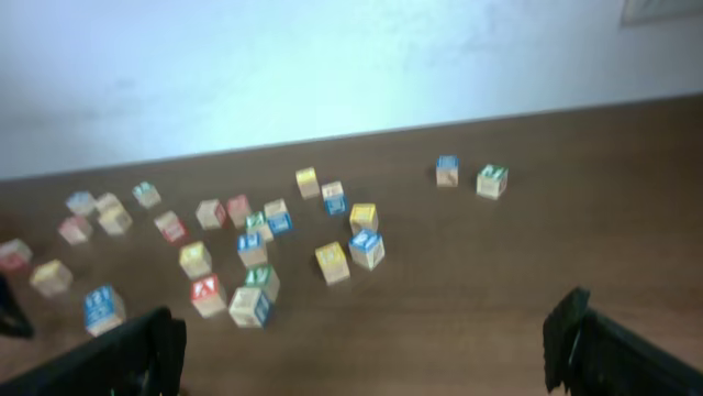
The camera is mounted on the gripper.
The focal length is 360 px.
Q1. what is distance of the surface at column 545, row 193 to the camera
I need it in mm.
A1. 484

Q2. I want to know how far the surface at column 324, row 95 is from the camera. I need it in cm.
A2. 67.4

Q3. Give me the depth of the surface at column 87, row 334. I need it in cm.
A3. 44.0

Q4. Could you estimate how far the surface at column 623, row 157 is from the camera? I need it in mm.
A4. 510

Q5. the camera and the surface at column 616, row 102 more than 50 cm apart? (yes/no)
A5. yes

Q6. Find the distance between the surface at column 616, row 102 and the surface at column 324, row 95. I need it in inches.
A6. 20.6

